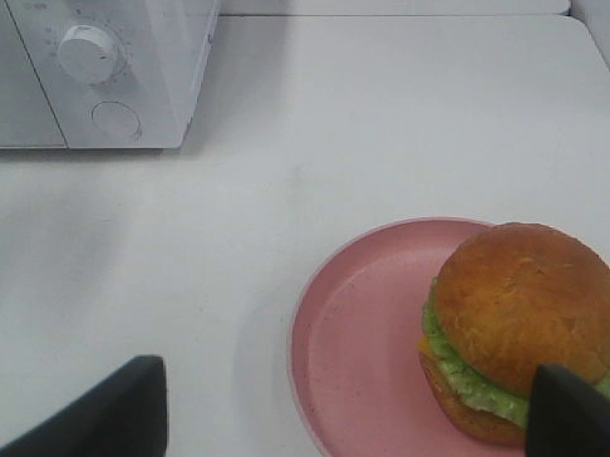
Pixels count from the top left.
The straight-line distance between the gripper tips and the burger at <530, 308> is 21.2 centimetres.
To be level with the pink plate at <354, 340>, the gripper must still advance 25.5 centimetres.
